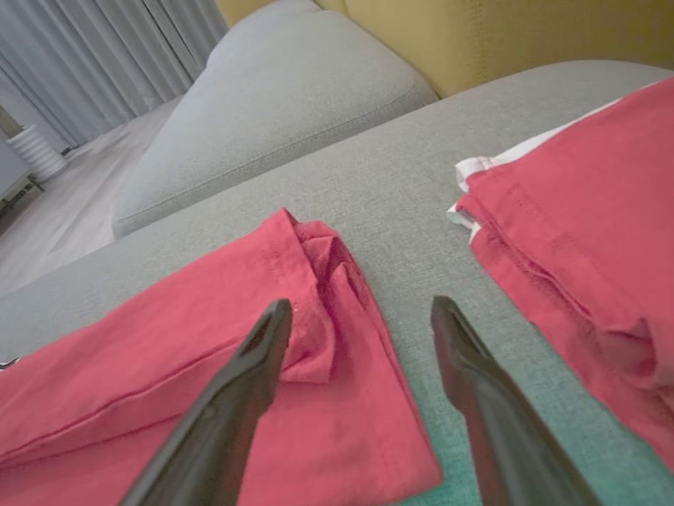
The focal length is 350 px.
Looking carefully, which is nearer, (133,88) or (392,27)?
(392,27)

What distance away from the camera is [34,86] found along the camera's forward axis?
311.4 cm

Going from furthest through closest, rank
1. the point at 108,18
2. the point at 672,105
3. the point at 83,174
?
the point at 108,18 → the point at 83,174 → the point at 672,105

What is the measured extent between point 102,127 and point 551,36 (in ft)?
12.94

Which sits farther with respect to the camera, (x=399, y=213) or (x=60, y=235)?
(x=60, y=235)

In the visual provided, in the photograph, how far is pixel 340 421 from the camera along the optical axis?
0.12 m

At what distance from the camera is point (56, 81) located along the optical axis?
311.6 cm

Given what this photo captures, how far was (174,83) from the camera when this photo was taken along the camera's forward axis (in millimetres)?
3250

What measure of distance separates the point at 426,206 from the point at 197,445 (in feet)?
0.58

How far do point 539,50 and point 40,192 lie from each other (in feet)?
10.66

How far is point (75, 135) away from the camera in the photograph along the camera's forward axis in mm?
3389

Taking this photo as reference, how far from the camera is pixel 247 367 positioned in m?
0.08

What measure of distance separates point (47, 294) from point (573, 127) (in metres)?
0.42

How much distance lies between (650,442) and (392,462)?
0.08 m

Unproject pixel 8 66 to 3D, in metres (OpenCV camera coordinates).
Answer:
(-2.738, -1.557, 2.996)

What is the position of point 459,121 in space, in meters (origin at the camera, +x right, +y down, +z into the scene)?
(0.099, -0.106, 0.281)

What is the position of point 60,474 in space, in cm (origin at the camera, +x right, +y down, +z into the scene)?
(-12.8, 10.2, 15.3)

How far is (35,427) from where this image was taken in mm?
157

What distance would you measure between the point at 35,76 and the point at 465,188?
4172 mm

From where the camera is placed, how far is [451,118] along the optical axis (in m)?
0.29

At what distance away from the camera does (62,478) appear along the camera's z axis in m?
0.15

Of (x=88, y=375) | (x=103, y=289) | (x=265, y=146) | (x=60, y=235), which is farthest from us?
(x=60, y=235)

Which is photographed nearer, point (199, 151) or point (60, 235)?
point (199, 151)
